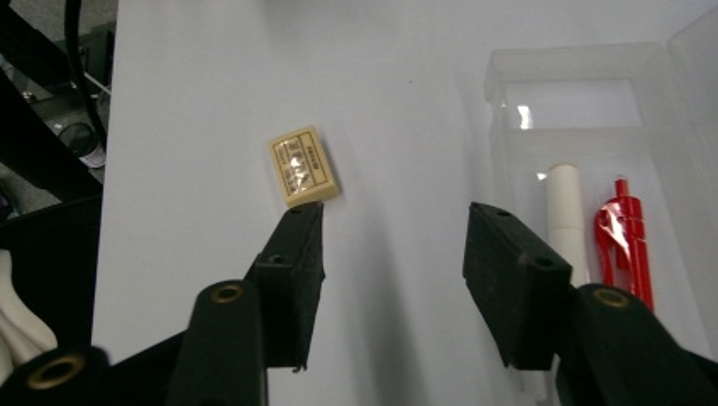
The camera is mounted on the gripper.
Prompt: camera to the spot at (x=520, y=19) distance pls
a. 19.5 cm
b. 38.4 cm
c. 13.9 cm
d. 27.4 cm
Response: a

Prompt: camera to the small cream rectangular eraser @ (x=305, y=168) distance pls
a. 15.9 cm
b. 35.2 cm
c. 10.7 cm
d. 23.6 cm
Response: a

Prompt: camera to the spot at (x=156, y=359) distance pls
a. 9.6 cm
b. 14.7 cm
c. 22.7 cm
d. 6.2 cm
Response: d

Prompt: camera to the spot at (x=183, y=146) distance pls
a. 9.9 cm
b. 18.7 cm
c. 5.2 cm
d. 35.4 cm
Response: b

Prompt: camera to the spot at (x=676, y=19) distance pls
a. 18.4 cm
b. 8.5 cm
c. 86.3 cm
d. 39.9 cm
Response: a

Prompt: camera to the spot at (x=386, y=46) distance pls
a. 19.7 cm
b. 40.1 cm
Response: a

